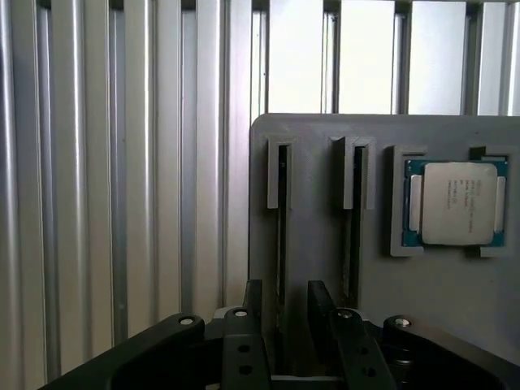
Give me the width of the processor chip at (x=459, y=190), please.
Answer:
I'd put it at 3.8 centimeters.
